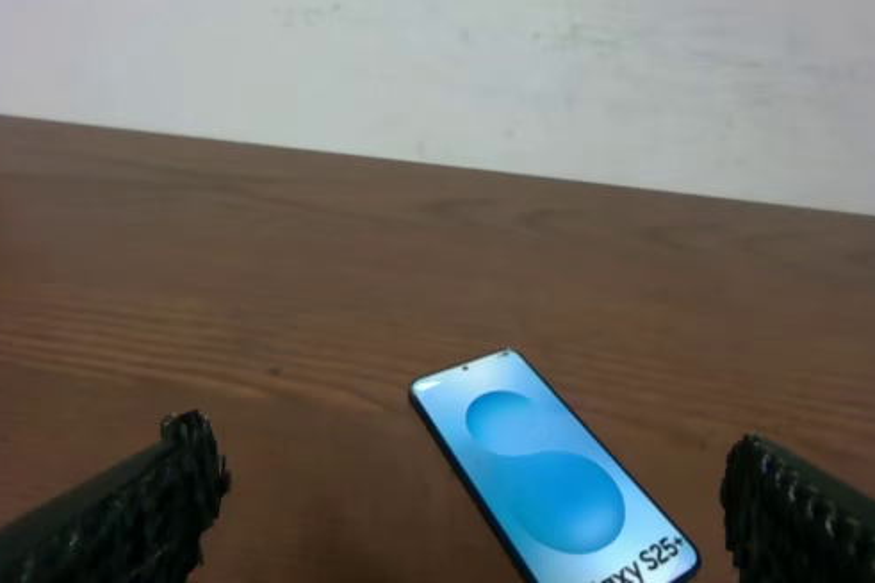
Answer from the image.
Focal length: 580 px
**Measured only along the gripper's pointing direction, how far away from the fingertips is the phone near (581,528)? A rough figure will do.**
11 cm or so.

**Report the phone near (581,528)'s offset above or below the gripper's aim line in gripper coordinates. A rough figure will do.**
Shift 15 cm down.

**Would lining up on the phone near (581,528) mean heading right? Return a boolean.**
True

